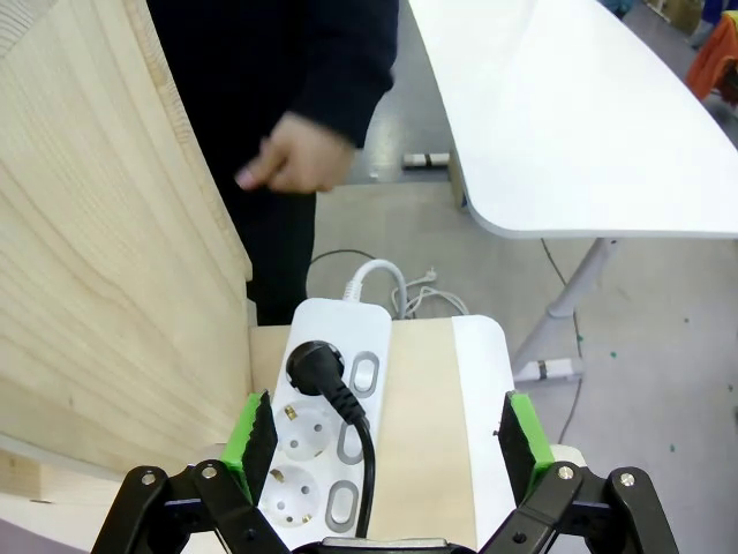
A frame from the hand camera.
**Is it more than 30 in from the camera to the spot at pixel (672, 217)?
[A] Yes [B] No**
B

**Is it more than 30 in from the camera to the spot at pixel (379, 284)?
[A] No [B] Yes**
B

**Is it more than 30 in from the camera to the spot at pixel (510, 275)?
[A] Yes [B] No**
A

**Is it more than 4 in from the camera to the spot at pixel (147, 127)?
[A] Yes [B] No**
A

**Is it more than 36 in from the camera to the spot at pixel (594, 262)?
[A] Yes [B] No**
B

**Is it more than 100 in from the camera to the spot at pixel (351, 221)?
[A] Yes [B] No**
B

